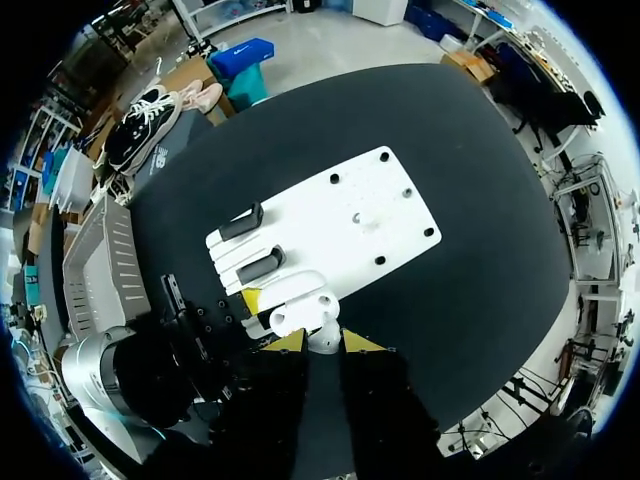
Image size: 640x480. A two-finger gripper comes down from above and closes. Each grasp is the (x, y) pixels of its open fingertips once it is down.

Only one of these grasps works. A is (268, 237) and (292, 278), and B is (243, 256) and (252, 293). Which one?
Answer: B

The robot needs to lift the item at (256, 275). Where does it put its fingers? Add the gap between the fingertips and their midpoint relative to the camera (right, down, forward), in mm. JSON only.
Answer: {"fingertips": [[237, 281], [292, 244]], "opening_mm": 87, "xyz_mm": [-76, 16, 257]}

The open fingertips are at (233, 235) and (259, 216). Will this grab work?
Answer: No

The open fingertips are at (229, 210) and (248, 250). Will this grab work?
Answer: Yes

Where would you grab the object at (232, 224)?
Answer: [[239, 212], [253, 240]]

